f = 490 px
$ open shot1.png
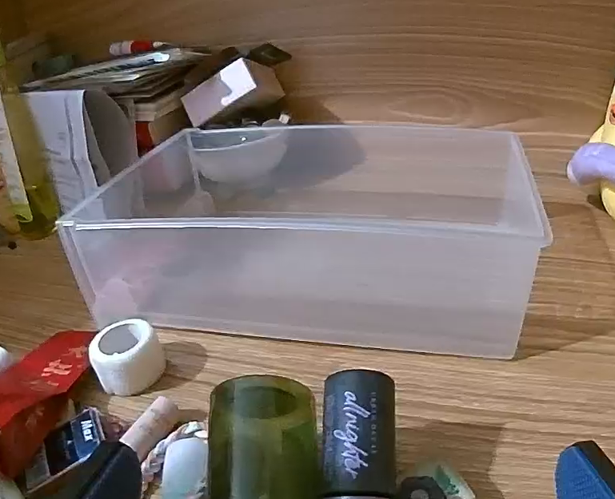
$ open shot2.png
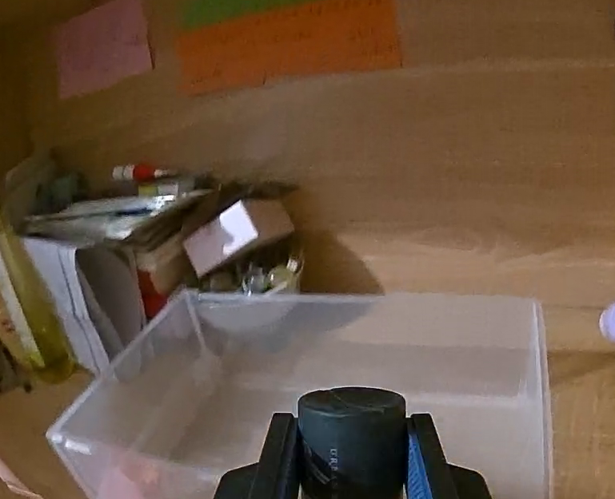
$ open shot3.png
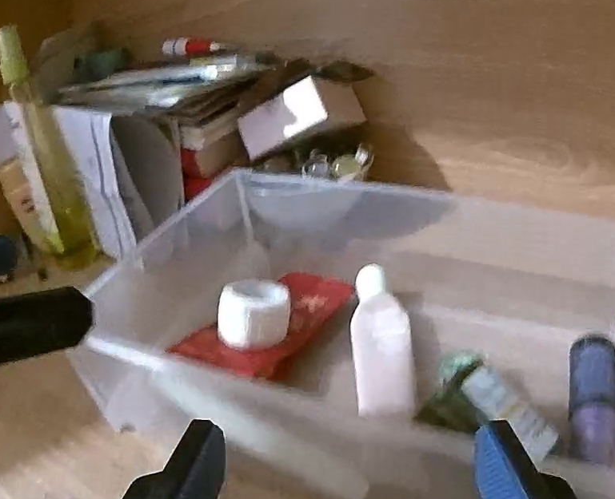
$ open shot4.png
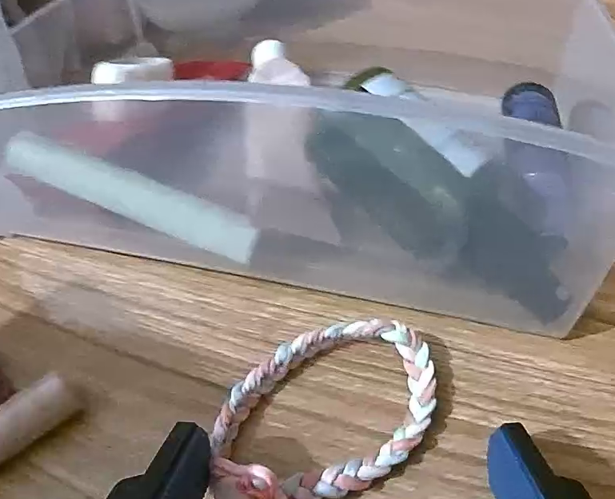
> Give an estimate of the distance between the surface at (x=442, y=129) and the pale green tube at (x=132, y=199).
10.2 centimetres.
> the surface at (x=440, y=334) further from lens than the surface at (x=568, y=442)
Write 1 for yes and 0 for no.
1
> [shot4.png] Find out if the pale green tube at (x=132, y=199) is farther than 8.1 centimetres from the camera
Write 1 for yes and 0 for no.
1
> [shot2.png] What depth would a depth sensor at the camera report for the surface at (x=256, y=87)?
42.4 centimetres.
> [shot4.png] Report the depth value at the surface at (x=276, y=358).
14.3 centimetres.
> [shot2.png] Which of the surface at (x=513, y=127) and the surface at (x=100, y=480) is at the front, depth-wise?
The surface at (x=100, y=480).
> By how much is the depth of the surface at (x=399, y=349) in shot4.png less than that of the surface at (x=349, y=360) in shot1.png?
10.8 centimetres.
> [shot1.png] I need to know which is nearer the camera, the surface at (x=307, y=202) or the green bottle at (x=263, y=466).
The green bottle at (x=263, y=466).
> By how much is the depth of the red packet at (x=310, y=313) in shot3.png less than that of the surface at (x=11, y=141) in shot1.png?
10.7 centimetres.
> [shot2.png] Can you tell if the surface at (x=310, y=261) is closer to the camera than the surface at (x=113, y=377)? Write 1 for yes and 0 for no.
0
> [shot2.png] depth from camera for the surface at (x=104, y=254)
38.8 centimetres.
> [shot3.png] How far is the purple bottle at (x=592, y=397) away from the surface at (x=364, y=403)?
10.8 centimetres.
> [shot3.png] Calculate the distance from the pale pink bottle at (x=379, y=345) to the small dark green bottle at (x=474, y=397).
8.6 centimetres.
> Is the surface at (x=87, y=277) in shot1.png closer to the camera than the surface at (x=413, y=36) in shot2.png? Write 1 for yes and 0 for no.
1
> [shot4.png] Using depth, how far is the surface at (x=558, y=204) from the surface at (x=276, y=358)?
8.9 centimetres.
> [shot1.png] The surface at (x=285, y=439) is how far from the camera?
15.9 centimetres.
